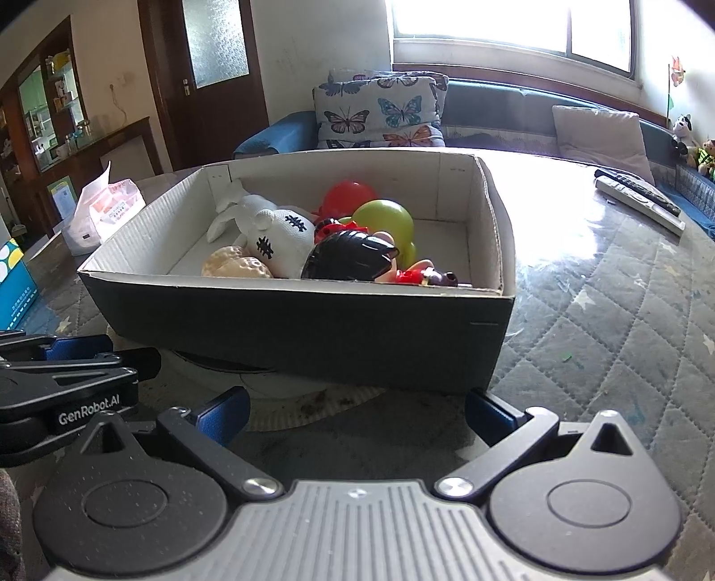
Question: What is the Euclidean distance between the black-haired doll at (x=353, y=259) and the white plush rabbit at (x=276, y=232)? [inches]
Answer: Somewhere around 3.3 in.

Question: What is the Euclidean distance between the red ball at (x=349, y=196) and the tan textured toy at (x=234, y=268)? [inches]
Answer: Somewhere around 4.4 in.

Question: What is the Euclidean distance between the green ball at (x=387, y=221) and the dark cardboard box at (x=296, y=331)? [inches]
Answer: Somewhere around 4.1 in.

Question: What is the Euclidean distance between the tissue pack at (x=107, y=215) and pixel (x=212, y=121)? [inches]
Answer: Somewhere around 84.9 in.

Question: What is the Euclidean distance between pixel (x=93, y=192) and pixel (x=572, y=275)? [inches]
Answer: Somewhere around 23.2 in.

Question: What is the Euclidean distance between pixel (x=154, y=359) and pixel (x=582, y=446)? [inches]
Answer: Somewhere around 8.2 in.

